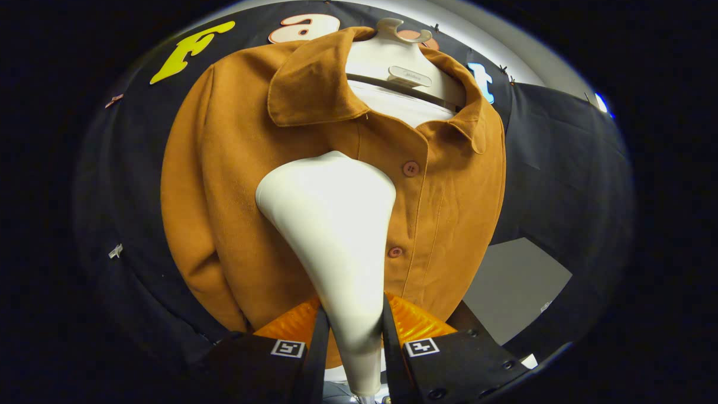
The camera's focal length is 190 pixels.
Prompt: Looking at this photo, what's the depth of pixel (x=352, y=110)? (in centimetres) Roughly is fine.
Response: Depth: 11 centimetres.

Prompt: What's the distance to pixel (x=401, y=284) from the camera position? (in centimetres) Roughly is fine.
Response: 20 centimetres from the camera.

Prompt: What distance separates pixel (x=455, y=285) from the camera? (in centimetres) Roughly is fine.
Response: The camera is 25 centimetres from pixel (x=455, y=285).

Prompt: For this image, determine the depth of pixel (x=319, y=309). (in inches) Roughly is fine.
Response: It's 4 inches away.

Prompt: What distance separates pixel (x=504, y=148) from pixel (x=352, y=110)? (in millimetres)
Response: approx 252 millimetres

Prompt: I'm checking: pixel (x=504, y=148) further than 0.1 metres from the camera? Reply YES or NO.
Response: YES

